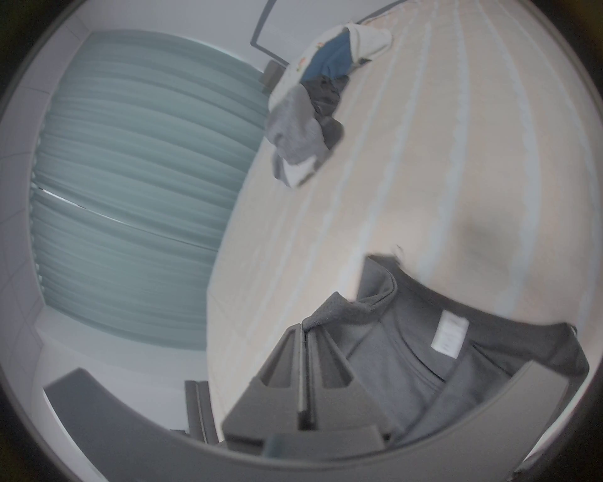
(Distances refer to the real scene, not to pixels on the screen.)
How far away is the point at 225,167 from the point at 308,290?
1.434 metres

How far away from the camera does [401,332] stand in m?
0.121

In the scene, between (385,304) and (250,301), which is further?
(250,301)

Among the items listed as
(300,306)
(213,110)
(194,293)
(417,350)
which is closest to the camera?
(417,350)

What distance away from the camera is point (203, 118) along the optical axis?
1.035 metres

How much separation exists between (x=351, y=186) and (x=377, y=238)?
93 millimetres

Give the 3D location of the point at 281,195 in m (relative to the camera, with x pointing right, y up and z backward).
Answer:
(-0.054, 0.126, -0.433)

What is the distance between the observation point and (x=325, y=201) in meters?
0.264

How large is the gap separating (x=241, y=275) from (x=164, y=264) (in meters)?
1.428

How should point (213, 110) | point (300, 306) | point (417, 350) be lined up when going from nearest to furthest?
1. point (417, 350)
2. point (300, 306)
3. point (213, 110)

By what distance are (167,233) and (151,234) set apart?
6.65 inches

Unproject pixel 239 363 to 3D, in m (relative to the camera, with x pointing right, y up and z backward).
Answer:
(-0.179, -0.355, -0.389)

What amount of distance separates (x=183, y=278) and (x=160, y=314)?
0.702 meters

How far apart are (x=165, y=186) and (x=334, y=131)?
150.5 cm

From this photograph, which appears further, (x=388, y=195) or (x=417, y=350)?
(x=388, y=195)

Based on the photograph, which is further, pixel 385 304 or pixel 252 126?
pixel 252 126

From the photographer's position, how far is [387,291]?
0.133m

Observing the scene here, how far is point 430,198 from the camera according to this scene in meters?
0.132

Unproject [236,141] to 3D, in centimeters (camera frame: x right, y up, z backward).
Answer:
(-56.8, 87.4, -123.6)

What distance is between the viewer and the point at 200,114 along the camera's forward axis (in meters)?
1.008

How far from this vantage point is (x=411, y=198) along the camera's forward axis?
149 mm

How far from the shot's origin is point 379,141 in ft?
0.655

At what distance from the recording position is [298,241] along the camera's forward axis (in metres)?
0.298
